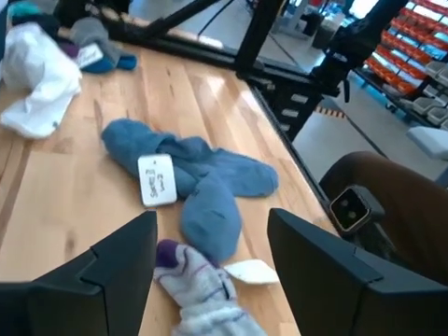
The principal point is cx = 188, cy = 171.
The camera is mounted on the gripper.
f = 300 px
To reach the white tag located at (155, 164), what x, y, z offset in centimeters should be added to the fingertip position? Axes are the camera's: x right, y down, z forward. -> -4.4, -2.6, 20.1
